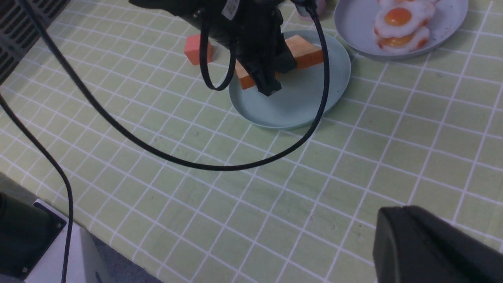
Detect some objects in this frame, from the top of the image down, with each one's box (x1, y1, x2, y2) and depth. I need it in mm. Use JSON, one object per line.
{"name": "white plate", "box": [334, 0, 468, 60], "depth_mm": 579}
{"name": "fried egg", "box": [374, 0, 436, 38], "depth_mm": 525}
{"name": "fried egg", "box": [373, 27, 430, 55], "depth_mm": 515}
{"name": "light blue plate", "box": [229, 30, 351, 129], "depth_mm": 530}

